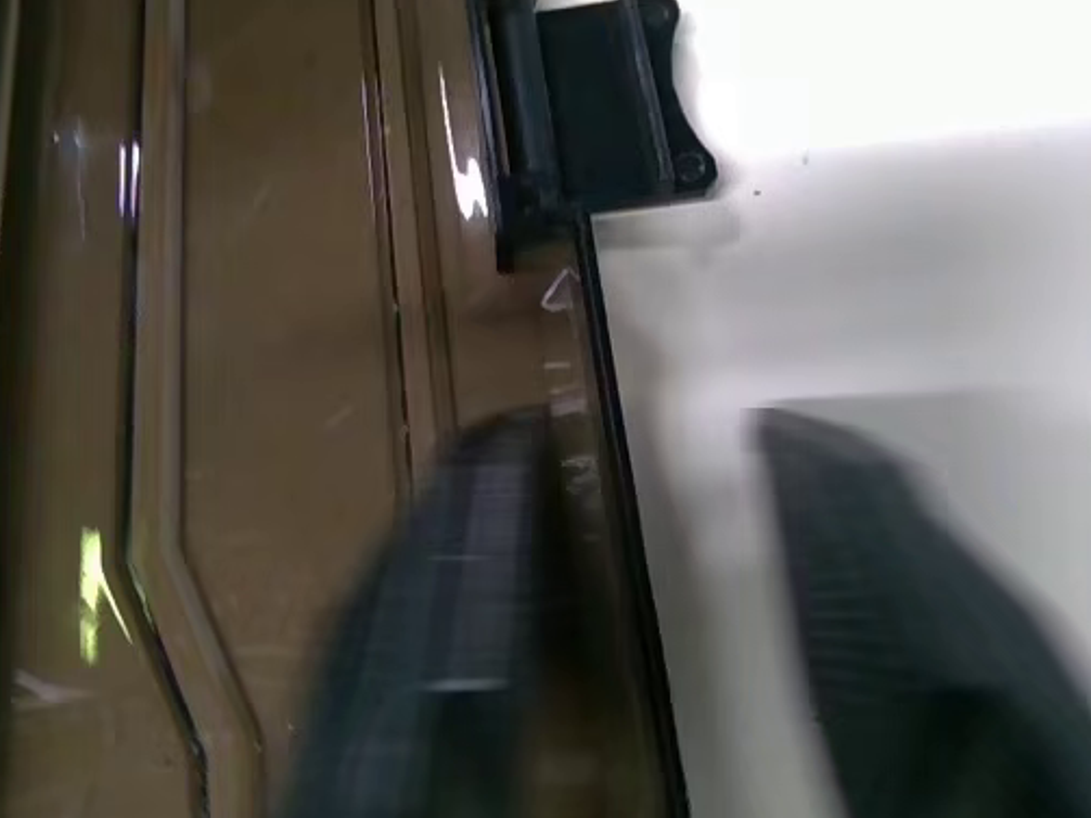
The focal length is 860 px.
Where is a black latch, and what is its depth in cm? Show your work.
Position in the image: (586, 131)
Edges: (482, 97), (671, 68)
Size in pixels = √((671 − 482)² + (97 − 68)²) = 191 px
Physical size ≈ 2.4 cm
Depth = focal length × physical size ÷ size in pixels = 860 × 2.4 ÷ 191 = 10.8 cm
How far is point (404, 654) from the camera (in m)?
0.064
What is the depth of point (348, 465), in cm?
9.9
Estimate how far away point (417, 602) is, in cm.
6.8
